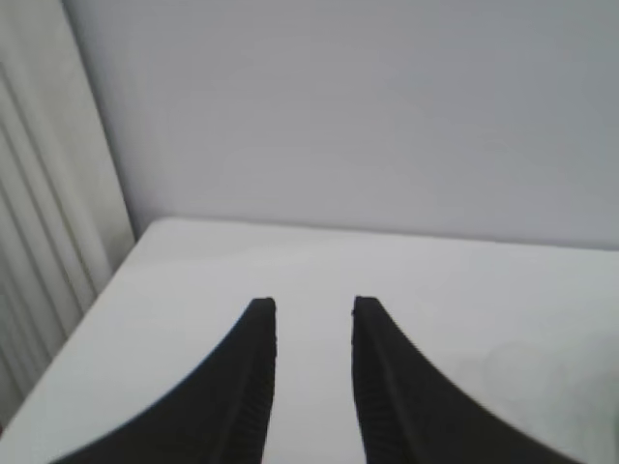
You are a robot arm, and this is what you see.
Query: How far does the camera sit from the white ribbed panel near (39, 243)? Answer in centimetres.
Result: 62.4 centimetres, roughly.
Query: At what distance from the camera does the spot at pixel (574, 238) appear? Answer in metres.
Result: About 0.663 metres from the camera.
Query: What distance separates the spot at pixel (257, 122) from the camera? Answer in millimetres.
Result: About 636 millimetres.
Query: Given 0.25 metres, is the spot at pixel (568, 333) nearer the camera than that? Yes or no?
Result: no
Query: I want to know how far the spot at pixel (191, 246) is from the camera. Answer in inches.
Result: It's roughly 26.6 inches from the lens.
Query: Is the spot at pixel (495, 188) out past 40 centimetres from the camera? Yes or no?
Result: yes
